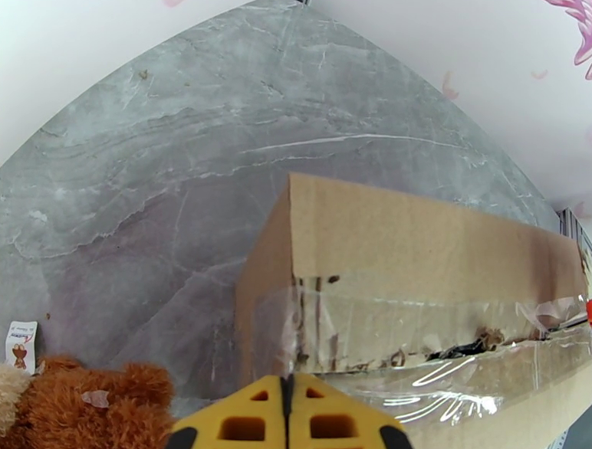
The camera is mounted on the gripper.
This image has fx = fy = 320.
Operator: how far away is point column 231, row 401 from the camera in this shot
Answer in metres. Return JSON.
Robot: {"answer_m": 0.071}
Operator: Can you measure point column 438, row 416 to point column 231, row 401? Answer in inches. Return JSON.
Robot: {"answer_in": 3.2}
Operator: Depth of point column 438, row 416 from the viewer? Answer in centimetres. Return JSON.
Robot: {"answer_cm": 9.7}
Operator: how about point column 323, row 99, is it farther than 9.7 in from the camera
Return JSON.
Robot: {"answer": true}
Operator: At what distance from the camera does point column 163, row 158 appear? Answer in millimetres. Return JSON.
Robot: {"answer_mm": 280}
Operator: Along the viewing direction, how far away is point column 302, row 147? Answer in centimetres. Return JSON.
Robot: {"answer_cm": 33.1}
